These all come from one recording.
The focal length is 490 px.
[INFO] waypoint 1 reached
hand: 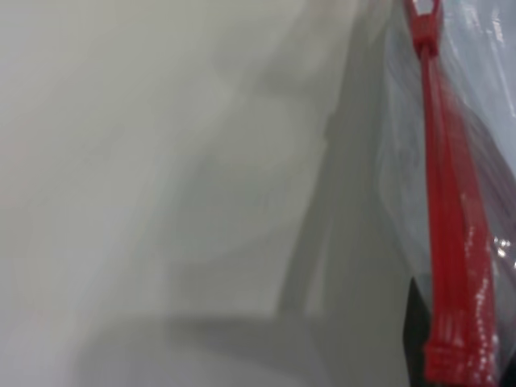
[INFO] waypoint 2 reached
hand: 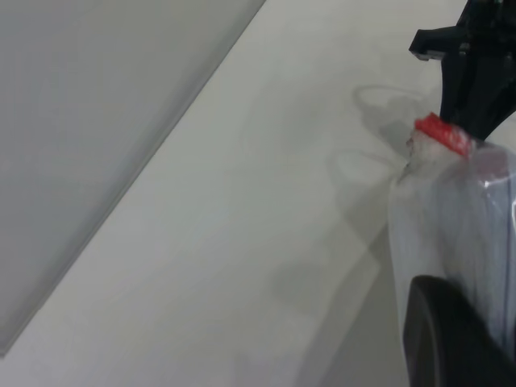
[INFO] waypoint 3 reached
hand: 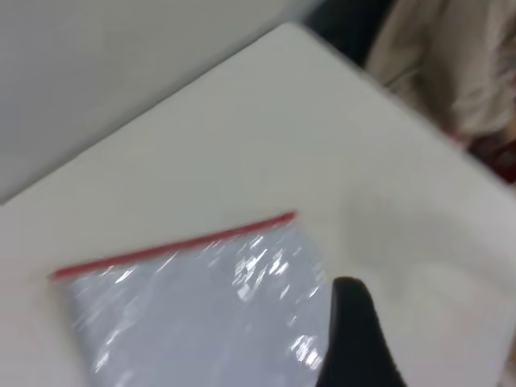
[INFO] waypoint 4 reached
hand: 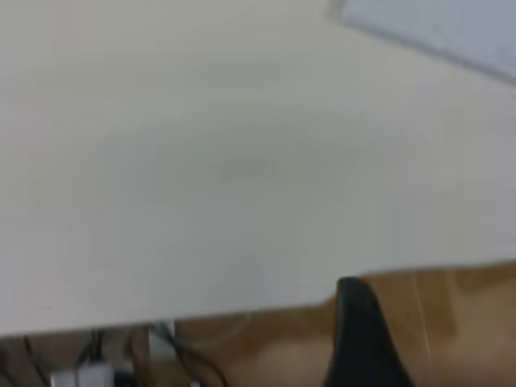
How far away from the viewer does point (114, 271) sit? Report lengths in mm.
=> 444 millimetres.
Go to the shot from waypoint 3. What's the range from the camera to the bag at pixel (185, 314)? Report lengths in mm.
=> 540 millimetres.
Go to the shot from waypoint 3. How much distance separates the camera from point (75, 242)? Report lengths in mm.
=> 561 millimetres.
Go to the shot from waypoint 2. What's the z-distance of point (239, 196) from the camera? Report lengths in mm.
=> 396 millimetres.
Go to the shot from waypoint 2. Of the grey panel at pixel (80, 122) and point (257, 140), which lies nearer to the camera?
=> The grey panel at pixel (80, 122).
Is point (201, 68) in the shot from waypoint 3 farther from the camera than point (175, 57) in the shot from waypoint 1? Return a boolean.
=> True
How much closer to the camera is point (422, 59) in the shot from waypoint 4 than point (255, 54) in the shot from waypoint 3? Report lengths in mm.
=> 247 millimetres.
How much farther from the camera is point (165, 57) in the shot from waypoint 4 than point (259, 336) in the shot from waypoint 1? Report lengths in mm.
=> 340 millimetres.
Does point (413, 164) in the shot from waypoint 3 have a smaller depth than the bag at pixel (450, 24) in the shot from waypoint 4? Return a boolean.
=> False
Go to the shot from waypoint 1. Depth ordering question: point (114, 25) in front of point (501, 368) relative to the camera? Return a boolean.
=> False
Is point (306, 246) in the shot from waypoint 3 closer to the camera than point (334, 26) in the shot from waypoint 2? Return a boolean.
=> False
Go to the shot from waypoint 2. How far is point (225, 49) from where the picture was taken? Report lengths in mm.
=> 482 millimetres.
